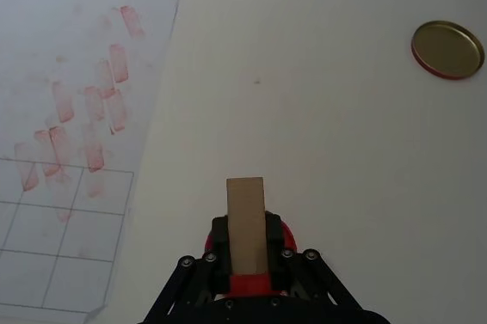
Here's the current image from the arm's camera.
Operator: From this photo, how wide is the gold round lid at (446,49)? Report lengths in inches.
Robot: 2.6 inches
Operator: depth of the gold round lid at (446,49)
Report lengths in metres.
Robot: 0.315 metres
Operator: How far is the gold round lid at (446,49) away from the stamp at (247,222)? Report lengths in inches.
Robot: 10.8 inches
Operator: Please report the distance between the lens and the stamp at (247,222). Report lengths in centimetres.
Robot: 16.3 centimetres
